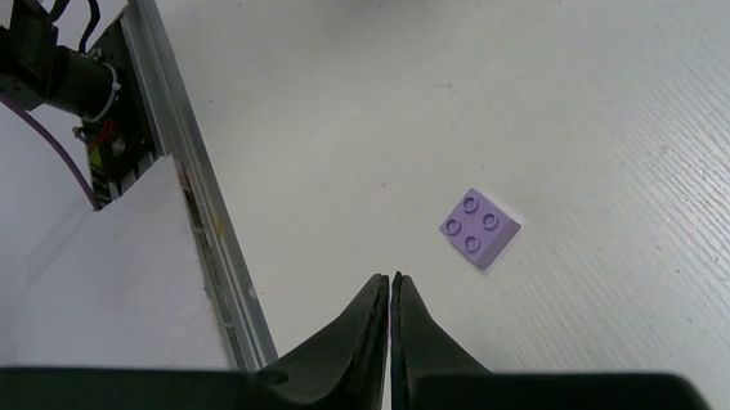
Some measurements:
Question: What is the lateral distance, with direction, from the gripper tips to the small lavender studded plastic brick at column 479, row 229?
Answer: 43 mm to the right, more or less.

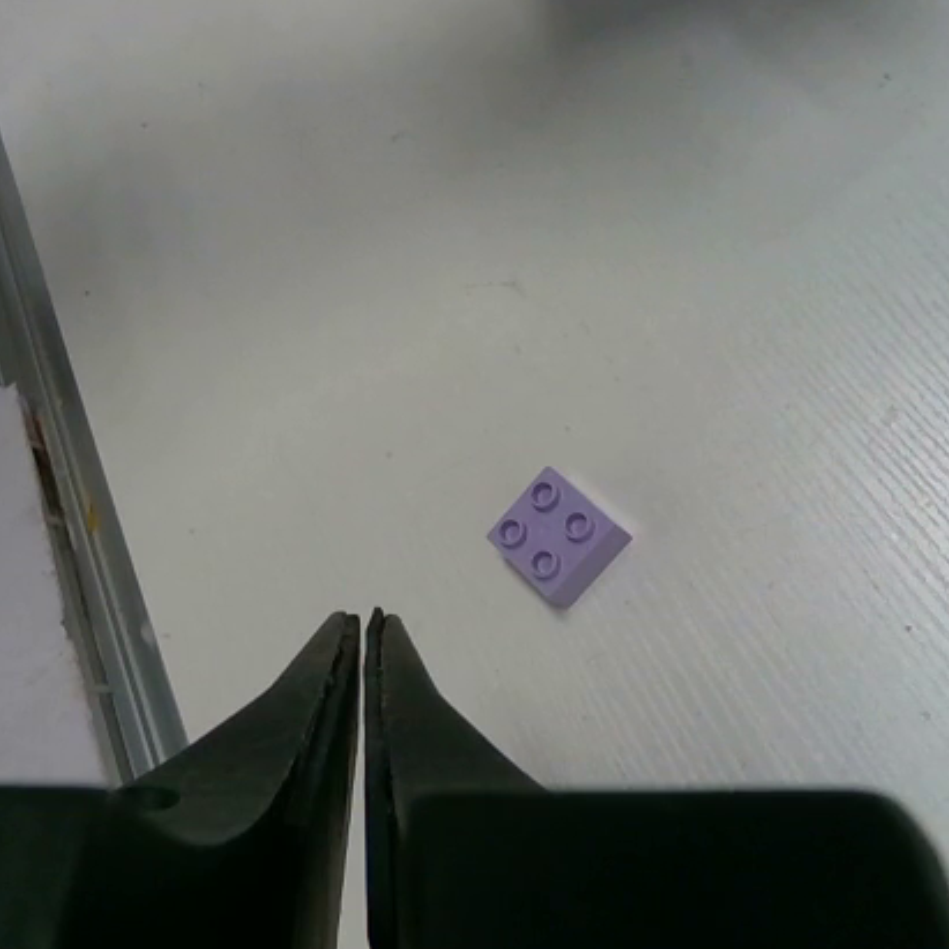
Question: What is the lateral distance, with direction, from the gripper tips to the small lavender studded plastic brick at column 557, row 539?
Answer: 55 mm to the right, more or less.

